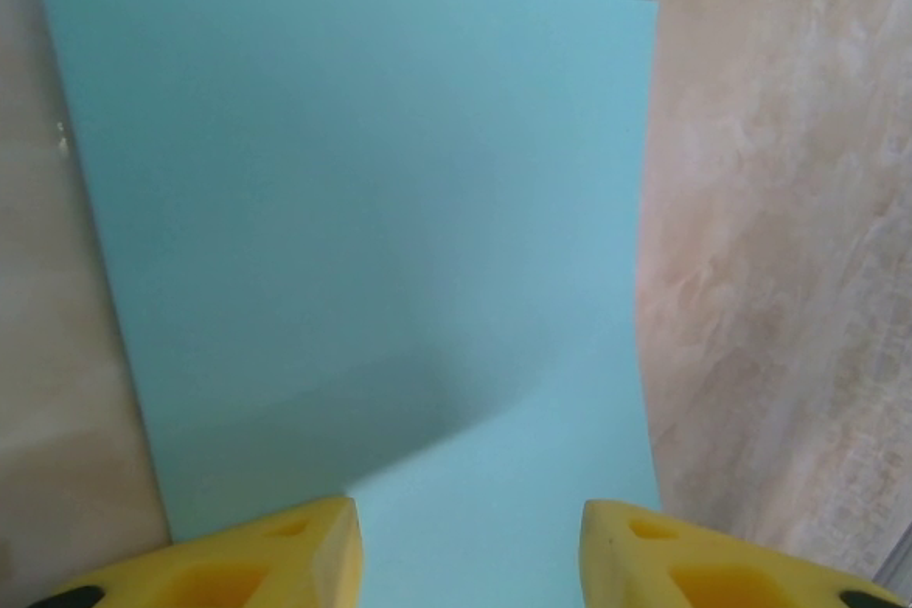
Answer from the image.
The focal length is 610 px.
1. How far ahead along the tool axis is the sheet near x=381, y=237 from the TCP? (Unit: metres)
0.010
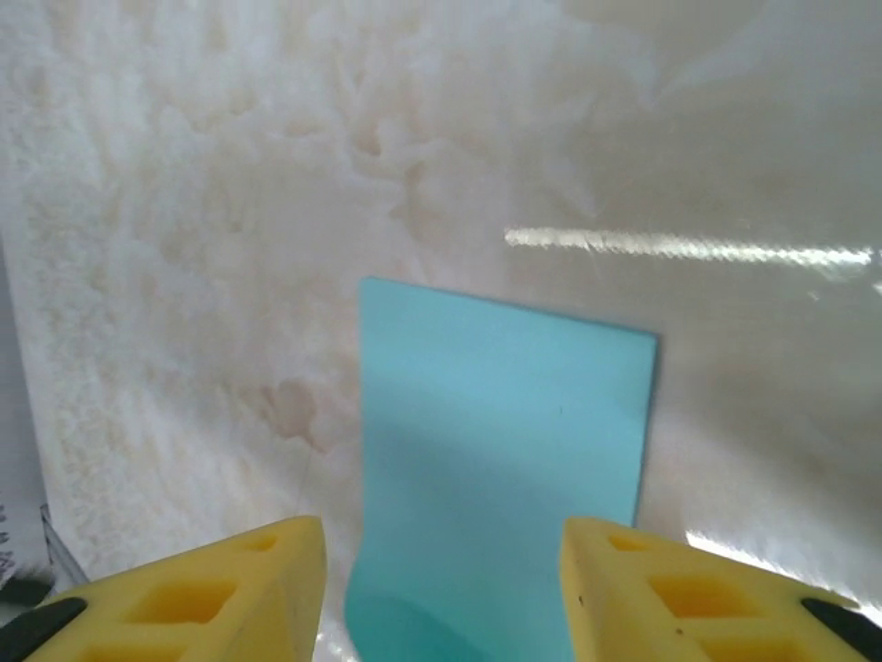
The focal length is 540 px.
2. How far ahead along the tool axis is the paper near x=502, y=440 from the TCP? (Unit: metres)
0.050
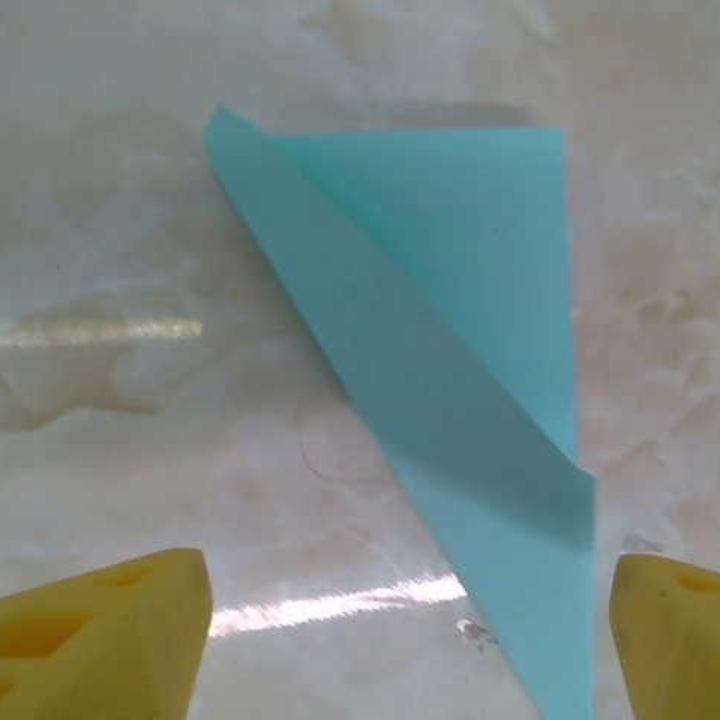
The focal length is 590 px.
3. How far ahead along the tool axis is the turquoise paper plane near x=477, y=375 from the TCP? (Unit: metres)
0.067
